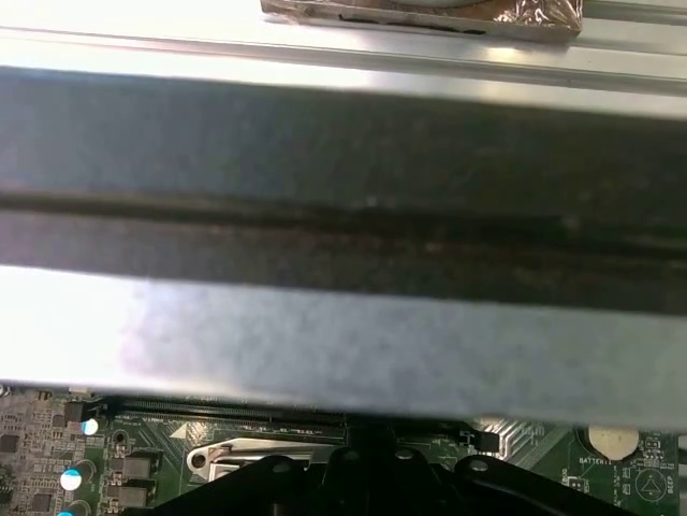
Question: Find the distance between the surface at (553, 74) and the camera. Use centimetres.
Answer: It's 22 cm away.

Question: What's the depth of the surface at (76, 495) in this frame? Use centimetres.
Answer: That's 16 cm.

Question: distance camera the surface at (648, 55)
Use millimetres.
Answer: The surface at (648, 55) sits about 220 mm away.

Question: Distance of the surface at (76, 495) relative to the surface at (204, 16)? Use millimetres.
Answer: approx 224 mm

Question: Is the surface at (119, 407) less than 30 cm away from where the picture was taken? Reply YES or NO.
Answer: YES

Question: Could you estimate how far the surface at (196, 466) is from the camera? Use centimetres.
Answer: Roughly 16 cm from the viewpoint.

